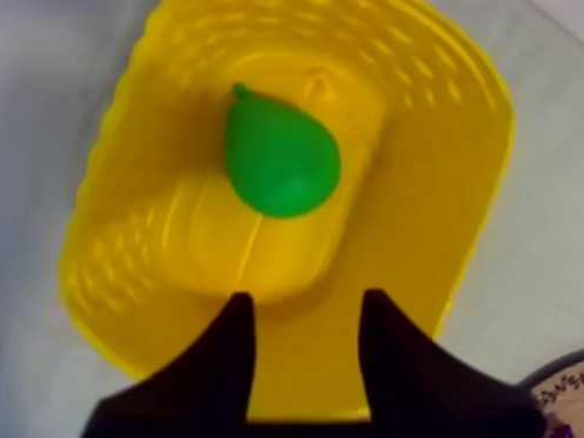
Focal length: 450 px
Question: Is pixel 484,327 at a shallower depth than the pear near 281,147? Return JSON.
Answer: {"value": false}

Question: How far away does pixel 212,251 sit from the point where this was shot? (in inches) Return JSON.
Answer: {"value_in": 11.9}

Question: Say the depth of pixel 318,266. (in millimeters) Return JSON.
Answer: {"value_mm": 315}

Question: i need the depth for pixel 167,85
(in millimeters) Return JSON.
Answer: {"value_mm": 233}

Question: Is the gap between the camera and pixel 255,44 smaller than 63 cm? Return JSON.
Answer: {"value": true}

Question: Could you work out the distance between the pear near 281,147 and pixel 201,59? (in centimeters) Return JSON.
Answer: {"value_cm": 7.5}

